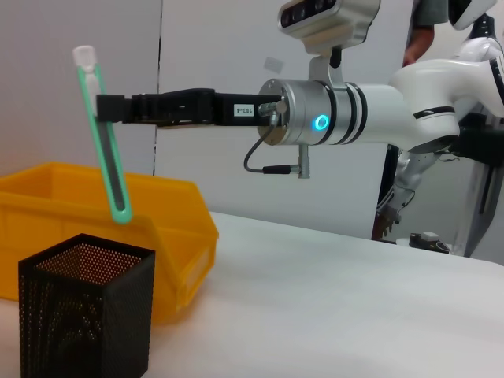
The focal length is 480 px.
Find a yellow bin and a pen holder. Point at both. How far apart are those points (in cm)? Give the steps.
Yellow bin: at (53, 202), depth ~ 44.7 cm
Pen holder: at (87, 287), depth ~ 32.5 cm
Offset across the image ~ 9.0 cm
Depth offset = 44.7 - 32.5 = 12.2 cm
Total distance = sqrt(offset across the image**2 + depth offset**2) = sqrt(9.0**2 + 12.2**2) = 15.2 cm
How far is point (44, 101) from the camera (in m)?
0.563
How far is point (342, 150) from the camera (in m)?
0.806
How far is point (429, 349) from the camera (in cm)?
49.2
